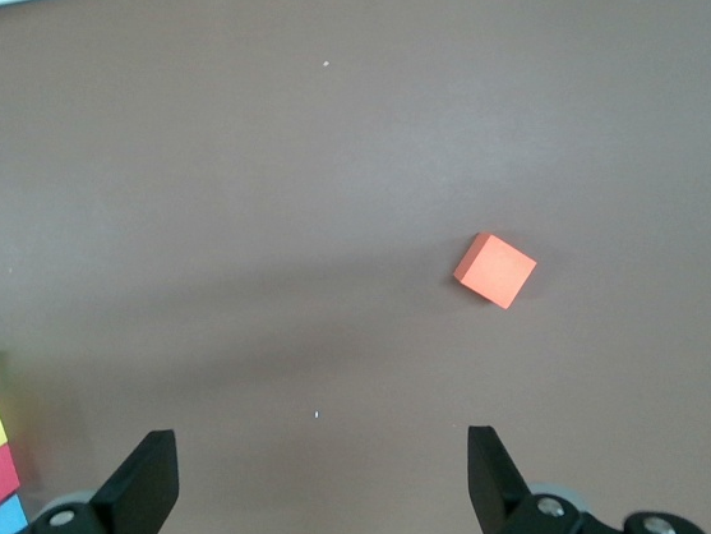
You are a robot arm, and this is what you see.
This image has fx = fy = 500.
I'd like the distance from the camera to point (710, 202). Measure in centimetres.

approx. 57.3 centimeters

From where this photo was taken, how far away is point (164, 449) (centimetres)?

approx. 14.0 centimeters

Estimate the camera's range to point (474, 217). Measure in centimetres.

approx. 58.9 centimeters

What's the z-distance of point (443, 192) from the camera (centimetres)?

approx. 58.8 centimeters

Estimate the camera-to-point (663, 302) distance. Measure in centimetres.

approx. 58.9 centimeters

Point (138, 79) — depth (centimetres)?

approx. 59.0 centimeters

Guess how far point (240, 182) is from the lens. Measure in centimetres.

approx. 59.8 centimeters

